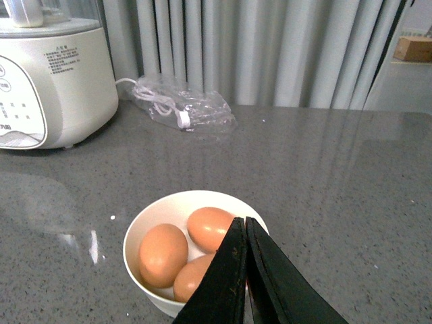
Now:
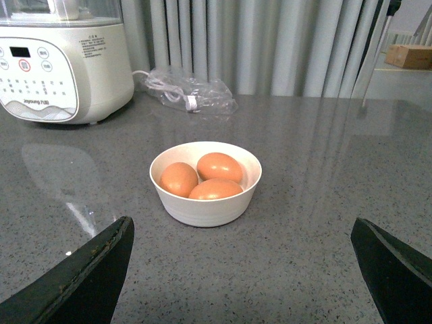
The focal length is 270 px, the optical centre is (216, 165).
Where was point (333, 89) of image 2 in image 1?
[344, 99]
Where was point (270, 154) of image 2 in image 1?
[276, 193]
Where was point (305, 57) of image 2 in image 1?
[313, 64]
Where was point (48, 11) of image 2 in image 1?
[6, 14]
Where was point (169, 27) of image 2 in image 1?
[158, 29]
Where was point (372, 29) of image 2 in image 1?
[391, 33]
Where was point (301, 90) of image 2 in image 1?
[308, 99]
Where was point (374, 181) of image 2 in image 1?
[404, 236]
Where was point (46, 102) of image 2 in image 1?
[8, 126]
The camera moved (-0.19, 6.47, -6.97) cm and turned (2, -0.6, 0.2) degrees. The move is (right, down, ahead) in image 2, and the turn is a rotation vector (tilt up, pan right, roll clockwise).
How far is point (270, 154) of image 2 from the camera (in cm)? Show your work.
Match in image 1: (276, 193)
Lens distortion: small
With the camera's turn undone = (276, 193) rotated by (-2, 0.6, -0.2) degrees = (279, 202)
Disparity in y = 202 - 154 = 48 px
Pixels from centre = 202 - 165 = 37 px
Depth = (focal length * move down - pixels from centre * move ahead) / disparity = (270 * 6.47 - 37 * (-6.97)) / 48 = (1746.9 - (-257.89)) / 48 = 2004.79 / 48 = 41.8 cm
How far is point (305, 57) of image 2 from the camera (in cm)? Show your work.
Match in image 1: (313, 64)
Lens distortion: small
With the camera's turn undone = (313, 64) rotated by (-2, 0.6, -0.2) degrees = (315, 74)
Disparity in y = 74 - 57 = 17 px
Pixels from centre = 74 - 165 = -91 px
Depth = (focal length * move down - pixels from centre * move ahead) / disparity = (270 * 6.47 - (-91) * (-6.97)) / 17 = (1746.9 - 634.27) / 17 = 1112.63 / 17 = 65.4 cm
